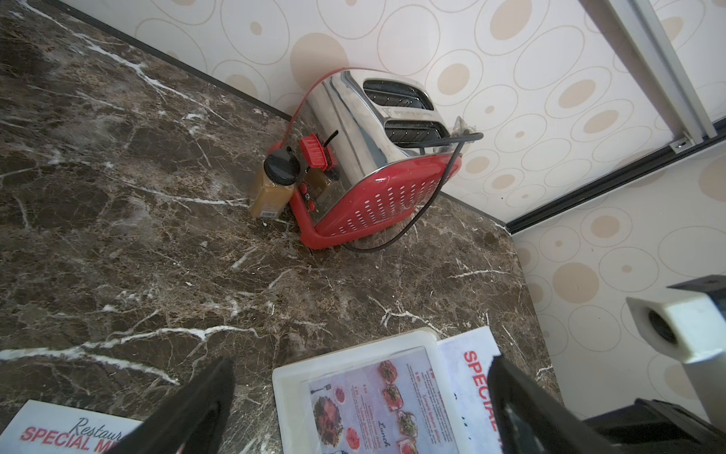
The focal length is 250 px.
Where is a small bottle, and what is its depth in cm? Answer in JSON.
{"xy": [276, 178], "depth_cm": 31.0}
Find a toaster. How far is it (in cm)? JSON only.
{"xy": [364, 118], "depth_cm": 30.4}
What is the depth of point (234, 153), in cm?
40.3
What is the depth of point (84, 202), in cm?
28.0
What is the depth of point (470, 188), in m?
0.74
